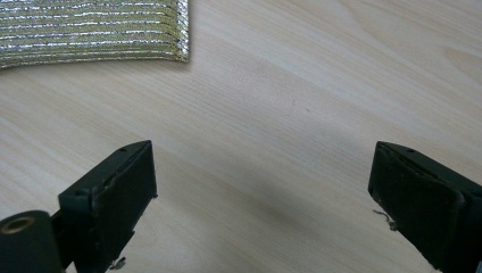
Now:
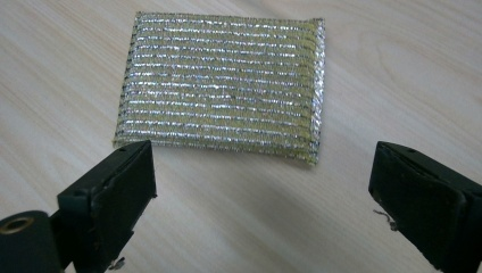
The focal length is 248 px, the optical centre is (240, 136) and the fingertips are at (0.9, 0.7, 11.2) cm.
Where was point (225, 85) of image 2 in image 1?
out of view
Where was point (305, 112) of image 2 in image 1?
[168, 11]
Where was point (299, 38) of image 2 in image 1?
out of view
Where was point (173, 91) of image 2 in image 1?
[33, 6]
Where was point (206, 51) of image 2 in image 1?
out of view
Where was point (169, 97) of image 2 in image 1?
[30, 12]
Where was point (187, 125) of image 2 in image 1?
[50, 36]
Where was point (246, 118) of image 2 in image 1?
[109, 22]
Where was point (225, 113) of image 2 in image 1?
[89, 19]
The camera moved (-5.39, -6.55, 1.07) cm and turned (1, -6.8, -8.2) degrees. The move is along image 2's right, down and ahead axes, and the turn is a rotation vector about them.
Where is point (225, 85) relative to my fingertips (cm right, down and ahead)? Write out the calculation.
Match in image 1: out of view, so can't triangulate
Estimated depth ≈ 15.6 cm
Right of the camera = (x − centre x) × depth / focal length = (225 − 240) × 15.6 / 248 = -0.9 cm
Down from the camera = (y − centre y) × depth / focal length = (85 − 136) × 15.6 / 248 = -3.2 cm
From the fingertips = (right, down, depth) − fingertips = (-0.9, -3.2, 15.6) − (0.9, 0.7, 11.2) = (-1.8, -3.9, 4.4) cm
Would closing now pinch that exact spot? no
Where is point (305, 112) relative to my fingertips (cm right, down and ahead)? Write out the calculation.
Match in image 1: (168, 11)
Lens distortion: small
Corrected for the turn = (168, 11) rotated by (-1, 6.8, 8.2) degrees = (217, 12)
Parallax in y = 12 − 112 = -100 px
Pixels from centre = 12 − 136 = -124 px
Depth = (focal length × move down − pixels from centre × move ahead) / parallax = (248 × (-6.55) − (-124) × 1.07) / (-100) = (-1624.4 − (-132.68)) / (-100) = -1491.72 / (-100) = 14.9 cm
Right of the camera = (x − centre x) × depth / focal length = (305 − 240) × 14.9 / 248 = 3.9 cm
Down from the camera = (y − centre y) × depth / focal length = (112 − 136) × 14.9 / 248 = -1.4 cm
From the fingertips = (right, down, depth) − fingertips = (3.9, -1.4, 14.9) − (0.9, 0.7, 11.2) = (3.0, -2.1, 3.7) cm
Would closing now pinch that exact spot? no
